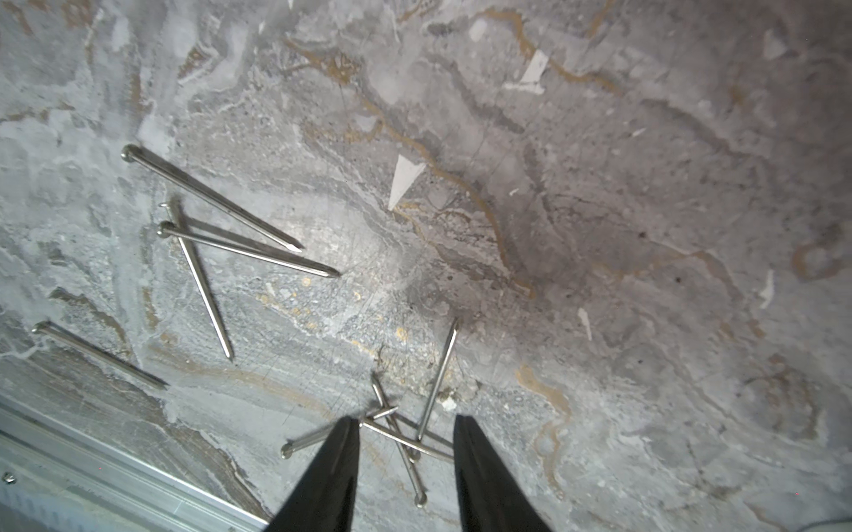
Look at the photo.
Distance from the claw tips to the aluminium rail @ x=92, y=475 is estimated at 0.265 metres.
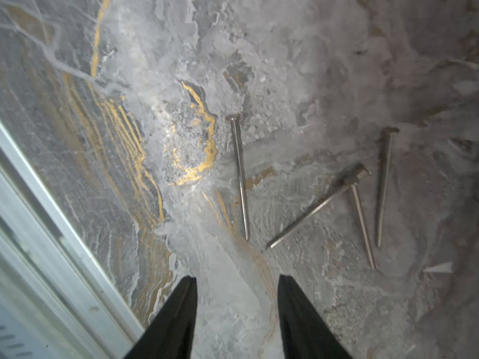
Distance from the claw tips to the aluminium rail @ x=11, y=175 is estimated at 0.140 metres.
